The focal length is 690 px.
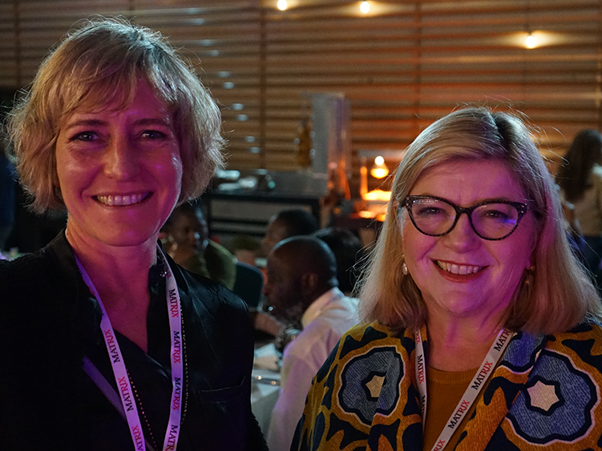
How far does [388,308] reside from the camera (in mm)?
1609

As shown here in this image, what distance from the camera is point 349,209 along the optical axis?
24.2ft

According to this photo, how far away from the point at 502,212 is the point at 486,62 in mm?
7413

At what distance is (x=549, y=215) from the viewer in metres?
1.48

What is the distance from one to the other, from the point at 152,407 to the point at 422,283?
0.61 metres

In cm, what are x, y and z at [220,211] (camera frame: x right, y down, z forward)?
(-107, -18, 918)

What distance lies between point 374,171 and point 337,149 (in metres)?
0.86

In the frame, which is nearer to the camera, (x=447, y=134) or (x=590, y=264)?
(x=447, y=134)

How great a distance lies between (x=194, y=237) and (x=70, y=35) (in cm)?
301

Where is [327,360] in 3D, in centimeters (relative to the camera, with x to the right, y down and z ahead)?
(6, 32, 165)

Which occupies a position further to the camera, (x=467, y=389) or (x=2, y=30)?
(x=2, y=30)

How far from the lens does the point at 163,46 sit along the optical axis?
1.37 meters

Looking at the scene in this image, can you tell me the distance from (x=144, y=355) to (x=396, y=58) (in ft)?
26.5

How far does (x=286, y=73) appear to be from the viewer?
9652 mm

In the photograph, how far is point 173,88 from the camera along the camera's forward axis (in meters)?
1.35

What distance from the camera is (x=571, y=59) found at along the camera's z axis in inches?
312

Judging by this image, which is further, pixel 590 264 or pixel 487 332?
pixel 590 264

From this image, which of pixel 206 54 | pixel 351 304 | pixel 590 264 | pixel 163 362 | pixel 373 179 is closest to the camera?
pixel 163 362

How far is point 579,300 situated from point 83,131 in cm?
105

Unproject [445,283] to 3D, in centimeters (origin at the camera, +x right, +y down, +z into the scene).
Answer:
(30, 12, 143)

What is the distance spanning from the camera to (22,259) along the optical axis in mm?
1275

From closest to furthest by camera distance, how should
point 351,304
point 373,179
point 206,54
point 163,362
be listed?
point 163,362
point 351,304
point 373,179
point 206,54

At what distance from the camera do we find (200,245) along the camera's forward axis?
4375 mm
